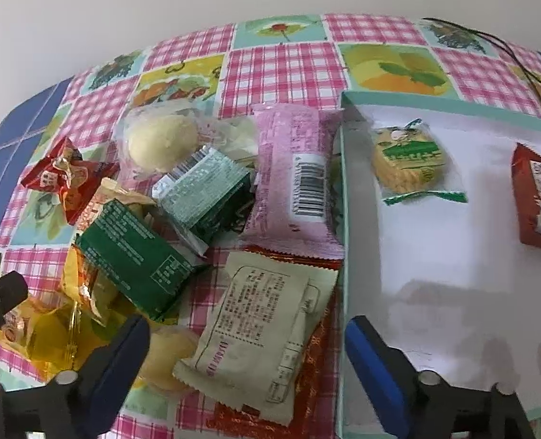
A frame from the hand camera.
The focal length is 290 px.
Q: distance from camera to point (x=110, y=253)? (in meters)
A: I'd say 0.15 meters.
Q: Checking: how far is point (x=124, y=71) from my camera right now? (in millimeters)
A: Looks like 339 millimeters.
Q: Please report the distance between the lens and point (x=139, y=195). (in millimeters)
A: 199 millimeters from the camera.
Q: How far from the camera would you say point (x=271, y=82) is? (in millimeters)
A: The camera is 265 millimeters from point (x=271, y=82).
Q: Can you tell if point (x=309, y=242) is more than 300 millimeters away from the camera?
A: Nope
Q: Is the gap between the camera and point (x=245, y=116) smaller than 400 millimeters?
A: Yep
